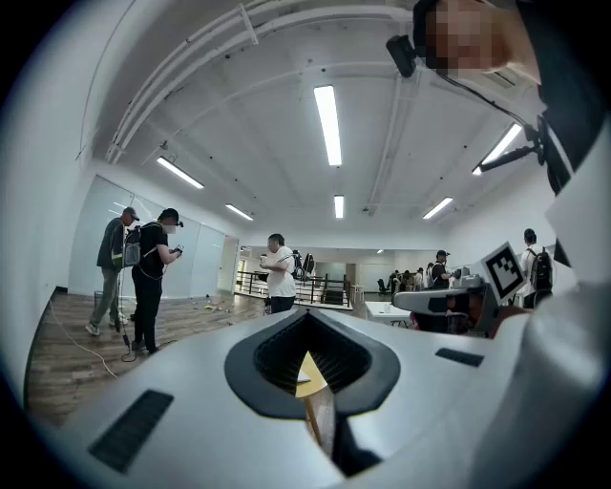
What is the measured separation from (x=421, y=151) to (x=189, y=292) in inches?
277.77

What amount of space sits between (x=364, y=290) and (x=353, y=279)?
655mm

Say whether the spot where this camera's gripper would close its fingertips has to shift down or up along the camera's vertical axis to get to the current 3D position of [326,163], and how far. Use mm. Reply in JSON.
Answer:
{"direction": "up", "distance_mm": 1956}

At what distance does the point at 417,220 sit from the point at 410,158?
3143 mm

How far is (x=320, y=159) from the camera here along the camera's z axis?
10.197 feet

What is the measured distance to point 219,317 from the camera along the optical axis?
2.689m

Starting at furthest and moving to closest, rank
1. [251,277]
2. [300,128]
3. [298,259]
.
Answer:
[251,277]
[300,128]
[298,259]

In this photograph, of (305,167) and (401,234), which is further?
(401,234)

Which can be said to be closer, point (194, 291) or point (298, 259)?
point (298, 259)

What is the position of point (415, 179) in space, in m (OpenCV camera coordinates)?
(2.786, -1.623, 3.012)

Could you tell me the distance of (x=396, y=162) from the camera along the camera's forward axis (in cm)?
269.6

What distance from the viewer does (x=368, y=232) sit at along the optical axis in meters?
5.106

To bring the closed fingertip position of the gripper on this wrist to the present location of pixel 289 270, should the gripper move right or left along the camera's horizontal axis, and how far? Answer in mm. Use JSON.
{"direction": "left", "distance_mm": 229}

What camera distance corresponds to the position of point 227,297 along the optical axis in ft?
15.587

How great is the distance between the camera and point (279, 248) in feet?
6.594

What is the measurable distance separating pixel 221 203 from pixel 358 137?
16.280ft

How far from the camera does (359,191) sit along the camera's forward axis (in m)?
4.072

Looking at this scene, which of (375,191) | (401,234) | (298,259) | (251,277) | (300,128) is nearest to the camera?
(298,259)

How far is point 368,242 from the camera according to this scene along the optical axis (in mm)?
5065

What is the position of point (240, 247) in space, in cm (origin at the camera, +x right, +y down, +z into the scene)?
(-298.0, 24.1, 614.0)

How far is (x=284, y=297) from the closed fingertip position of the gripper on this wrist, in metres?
1.775

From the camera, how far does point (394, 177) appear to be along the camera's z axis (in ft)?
10.290

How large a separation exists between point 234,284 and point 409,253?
299.68 inches

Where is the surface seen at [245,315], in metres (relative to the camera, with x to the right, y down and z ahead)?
(-1.488, 1.795, 3.171)

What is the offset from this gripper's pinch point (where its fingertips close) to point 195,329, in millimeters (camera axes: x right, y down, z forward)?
(-1873, 1415, 1739)

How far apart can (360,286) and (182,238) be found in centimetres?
646.4
